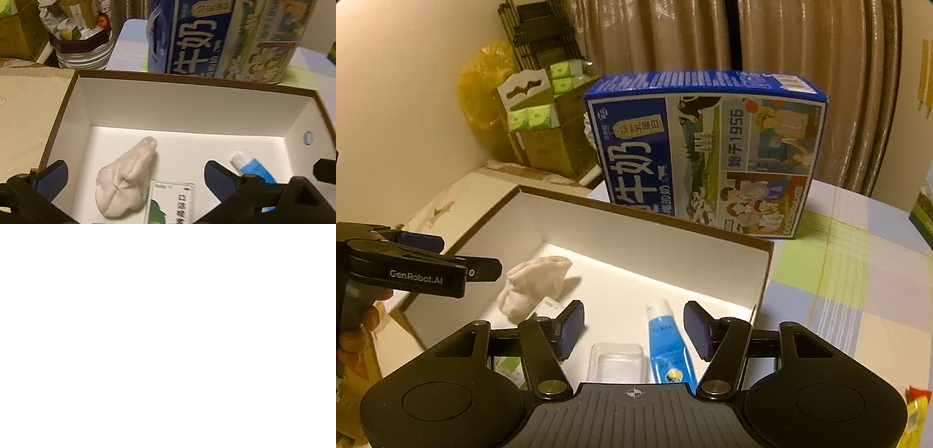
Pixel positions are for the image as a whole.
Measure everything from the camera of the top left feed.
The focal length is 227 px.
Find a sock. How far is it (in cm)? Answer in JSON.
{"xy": [126, 186], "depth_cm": 24.3}
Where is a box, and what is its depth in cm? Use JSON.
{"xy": [203, 104], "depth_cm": 29.5}
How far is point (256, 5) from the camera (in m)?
0.267
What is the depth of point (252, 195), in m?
0.076
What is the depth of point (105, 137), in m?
0.346
